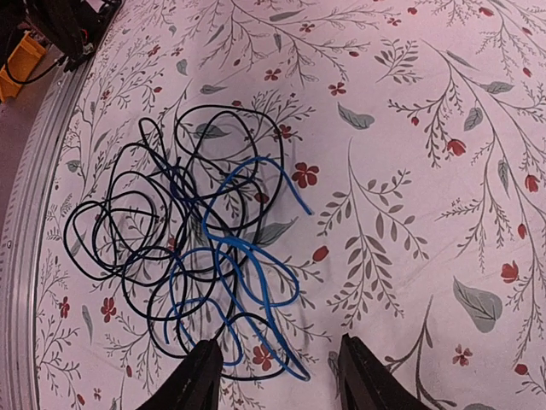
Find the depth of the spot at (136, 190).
21.0 centimeters
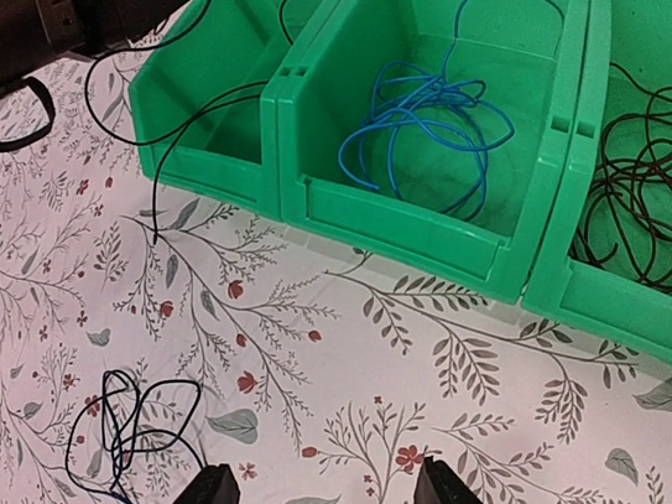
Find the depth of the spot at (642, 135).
19.4 centimeters
